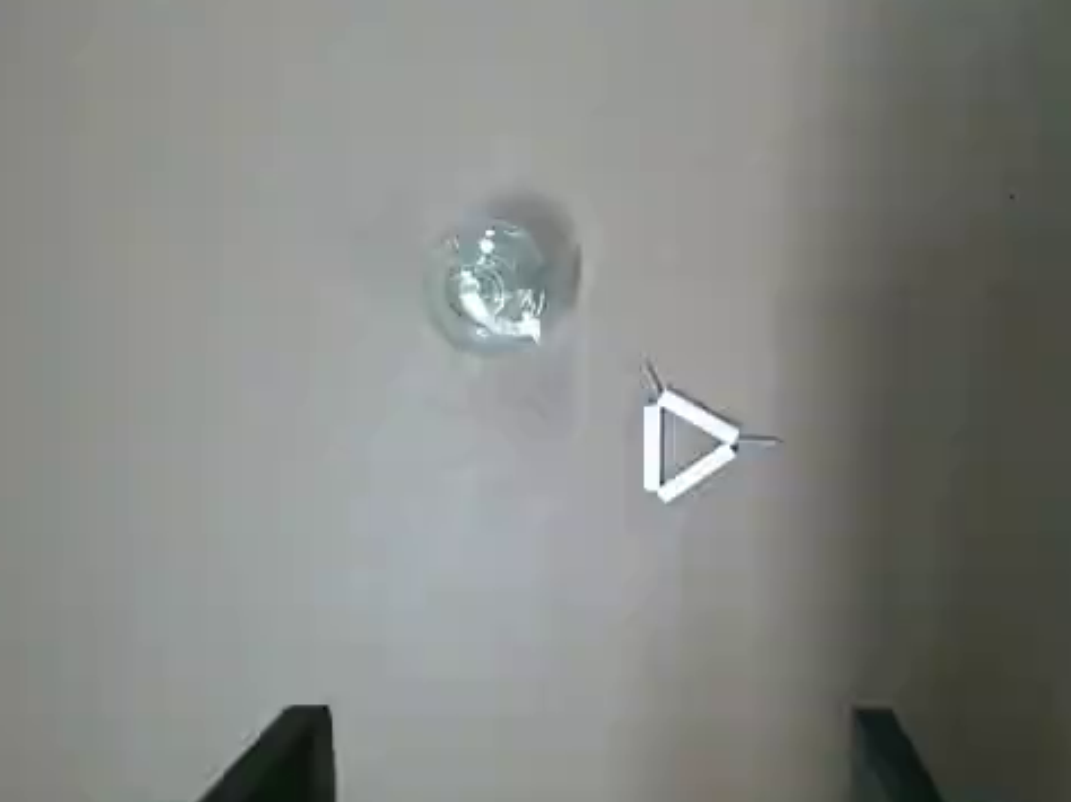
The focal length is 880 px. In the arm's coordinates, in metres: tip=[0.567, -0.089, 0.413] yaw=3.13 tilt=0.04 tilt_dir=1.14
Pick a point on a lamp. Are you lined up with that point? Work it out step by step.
Lamp: pixel (504, 283)
Spot straight below the gripper: (653, 407)
Offset right in the picture ~ -0.094 m
Offset up in the picture ~ 0.081 m
Picture right, in the arm's axes = (cos(yaw), sin(yaw)) = (cos(3.13), sin(3.13)) = (-1.000, 0.012)
Picture up, in the arm's axes = (-sin(yaw), cos(yaw)) = (-0.012, -1.000)
Move = offset right * picture right + offset up * picture up = -0.094 * (-1.000, 0.012) + 0.081 * (-0.012, -1.000) = (0.093, -0.082) m
Goal = tip + move = (0.567, -0.089) + (0.093, -0.082) = (0.660, -0.171) m
Distance to move = sqrt(0.093**2 + (-0.082)**2) = 0.124 m
Lined up (within 0.02 m)? 0.124 >= 0.02, so no
